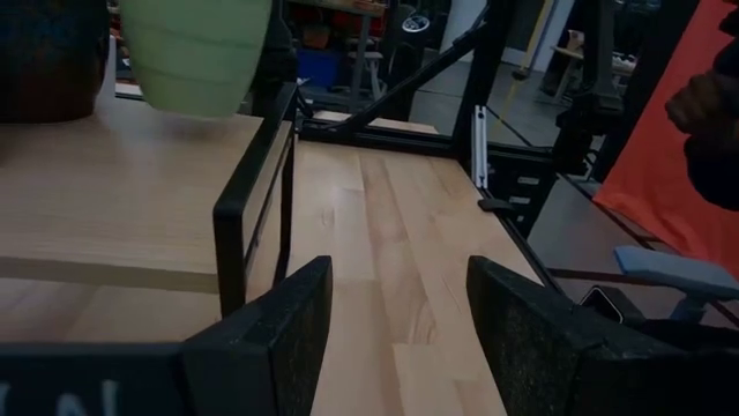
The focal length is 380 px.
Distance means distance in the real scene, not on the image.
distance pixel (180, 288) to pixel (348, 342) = 18.9 cm
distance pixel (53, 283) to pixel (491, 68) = 65.7 cm
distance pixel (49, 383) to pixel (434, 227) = 48.2 cm
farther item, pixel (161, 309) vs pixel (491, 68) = Pixel (491, 68)
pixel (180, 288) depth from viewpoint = 15.7 cm
